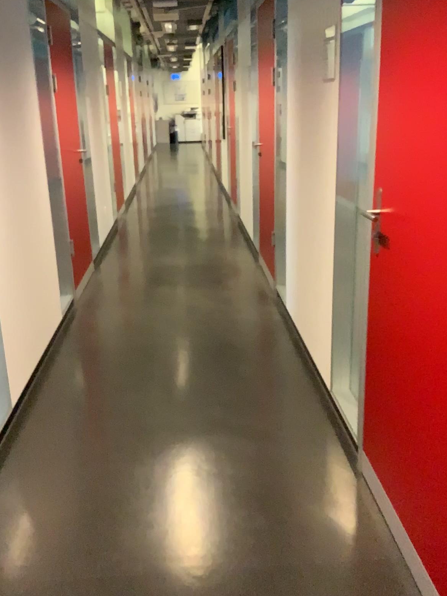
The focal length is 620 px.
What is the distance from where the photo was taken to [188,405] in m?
3.03

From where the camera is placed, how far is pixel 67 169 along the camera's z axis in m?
4.40

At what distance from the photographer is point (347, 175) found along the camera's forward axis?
257cm

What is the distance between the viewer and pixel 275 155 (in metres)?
4.31

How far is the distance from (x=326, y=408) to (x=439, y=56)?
1842mm

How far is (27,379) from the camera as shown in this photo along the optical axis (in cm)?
319

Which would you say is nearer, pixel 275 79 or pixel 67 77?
pixel 275 79

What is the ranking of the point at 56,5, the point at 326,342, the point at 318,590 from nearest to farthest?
the point at 318,590 → the point at 326,342 → the point at 56,5

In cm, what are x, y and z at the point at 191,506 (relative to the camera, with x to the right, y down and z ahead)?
(-12, 76, 228)

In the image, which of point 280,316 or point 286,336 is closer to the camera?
point 286,336

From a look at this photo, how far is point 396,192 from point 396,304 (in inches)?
14.0

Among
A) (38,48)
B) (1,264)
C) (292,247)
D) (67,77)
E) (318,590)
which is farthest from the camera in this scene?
(67,77)

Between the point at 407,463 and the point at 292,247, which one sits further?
the point at 292,247

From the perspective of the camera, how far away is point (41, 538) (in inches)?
83.7

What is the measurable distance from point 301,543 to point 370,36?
172 cm

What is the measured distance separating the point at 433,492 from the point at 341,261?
1.29 m

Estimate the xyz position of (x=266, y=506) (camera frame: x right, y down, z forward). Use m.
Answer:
(0.16, 0.76, 2.28)

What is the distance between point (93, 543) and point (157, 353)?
1.62 m

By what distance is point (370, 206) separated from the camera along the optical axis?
7.16 ft

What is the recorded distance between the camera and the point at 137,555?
6.71 ft

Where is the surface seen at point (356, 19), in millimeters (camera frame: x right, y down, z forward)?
(483, -1017, 2235)

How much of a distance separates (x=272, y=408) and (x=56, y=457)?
1024mm

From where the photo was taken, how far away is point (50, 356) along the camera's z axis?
143 inches
